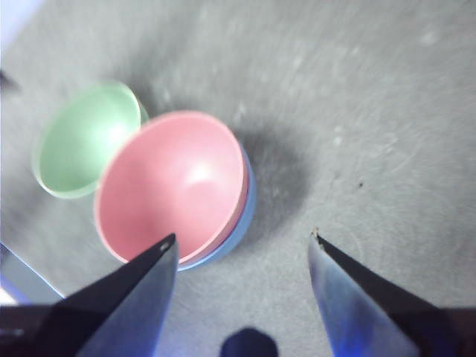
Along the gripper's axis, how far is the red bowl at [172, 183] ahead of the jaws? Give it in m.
Approximately 0.242 m
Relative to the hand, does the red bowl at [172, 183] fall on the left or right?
Left
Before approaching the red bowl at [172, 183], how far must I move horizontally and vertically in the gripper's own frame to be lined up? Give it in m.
Left by 0.082 m, then down by 0.073 m
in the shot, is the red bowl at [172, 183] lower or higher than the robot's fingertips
Higher
